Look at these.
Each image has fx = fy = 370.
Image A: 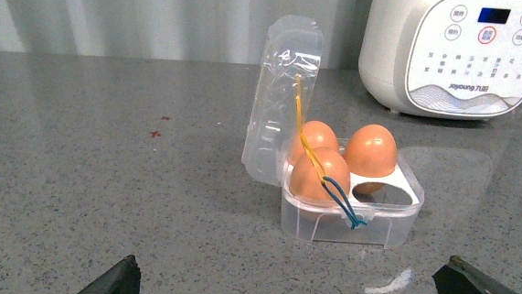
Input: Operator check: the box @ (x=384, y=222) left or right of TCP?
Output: Right.
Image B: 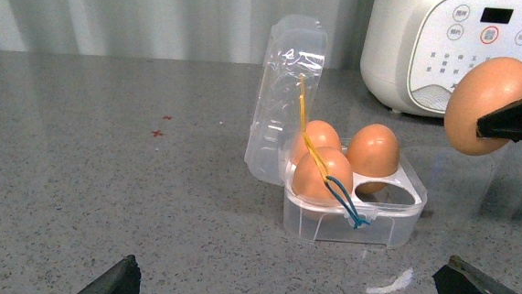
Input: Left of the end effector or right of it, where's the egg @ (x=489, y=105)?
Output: Right.
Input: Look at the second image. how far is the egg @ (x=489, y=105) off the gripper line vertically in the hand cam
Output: Up by 0.6 centimetres.
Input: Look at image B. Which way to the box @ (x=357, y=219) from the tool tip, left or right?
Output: Right.
